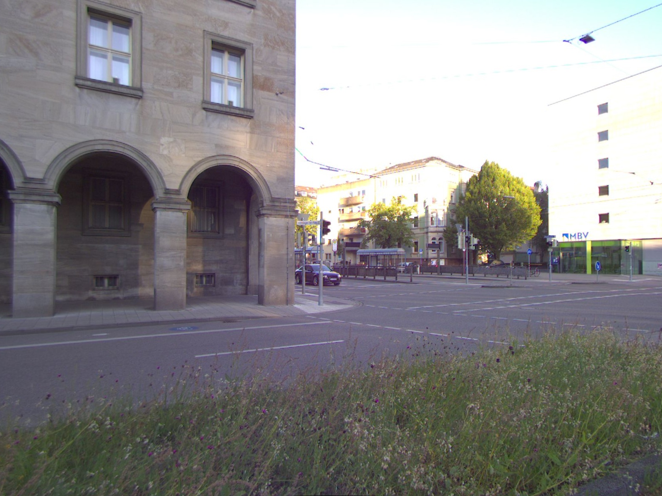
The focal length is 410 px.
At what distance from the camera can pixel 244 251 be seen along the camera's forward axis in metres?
17.9

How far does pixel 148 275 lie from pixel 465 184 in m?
52.0

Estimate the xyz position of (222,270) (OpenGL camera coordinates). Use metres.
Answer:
(-4.64, -0.93, -17.45)

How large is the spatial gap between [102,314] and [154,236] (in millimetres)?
2756

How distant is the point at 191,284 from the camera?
1686 cm

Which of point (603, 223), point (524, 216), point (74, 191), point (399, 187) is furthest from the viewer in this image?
point (399, 187)

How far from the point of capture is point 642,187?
46625 millimetres

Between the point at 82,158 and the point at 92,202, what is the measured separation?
1.55m

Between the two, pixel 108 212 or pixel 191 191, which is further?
pixel 191 191

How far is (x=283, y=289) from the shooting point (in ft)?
49.7

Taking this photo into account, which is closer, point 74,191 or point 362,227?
point 74,191

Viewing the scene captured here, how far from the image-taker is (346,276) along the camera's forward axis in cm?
3433

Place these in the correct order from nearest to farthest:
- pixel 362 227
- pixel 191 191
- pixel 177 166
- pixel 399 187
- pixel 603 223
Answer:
pixel 177 166, pixel 191 191, pixel 603 223, pixel 399 187, pixel 362 227

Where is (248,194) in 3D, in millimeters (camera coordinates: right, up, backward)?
(-3604, 2247, -17820)

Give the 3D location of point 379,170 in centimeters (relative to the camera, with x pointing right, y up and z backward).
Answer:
(842, 1278, -7037)

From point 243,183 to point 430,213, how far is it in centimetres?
5079

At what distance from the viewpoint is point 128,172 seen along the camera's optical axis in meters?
15.8

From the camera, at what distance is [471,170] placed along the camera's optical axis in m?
68.7

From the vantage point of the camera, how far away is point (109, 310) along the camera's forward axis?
40.0 feet

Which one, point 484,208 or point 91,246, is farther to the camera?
point 484,208

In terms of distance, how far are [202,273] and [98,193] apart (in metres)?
4.85

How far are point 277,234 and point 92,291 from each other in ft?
23.3

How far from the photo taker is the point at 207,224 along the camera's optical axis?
1747cm
